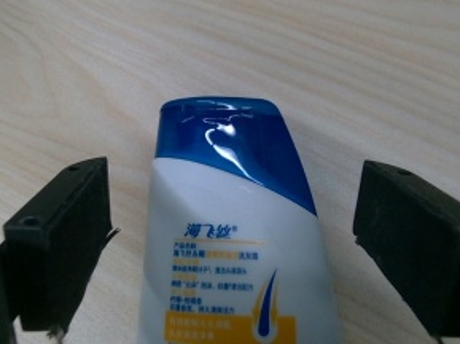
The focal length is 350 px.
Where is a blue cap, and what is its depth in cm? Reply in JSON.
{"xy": [225, 132], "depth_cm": 10.4}
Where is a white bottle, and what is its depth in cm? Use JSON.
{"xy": [237, 287], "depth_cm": 9.2}
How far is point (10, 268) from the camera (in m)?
0.064
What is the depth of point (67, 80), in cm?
15.5
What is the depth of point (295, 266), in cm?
9.5
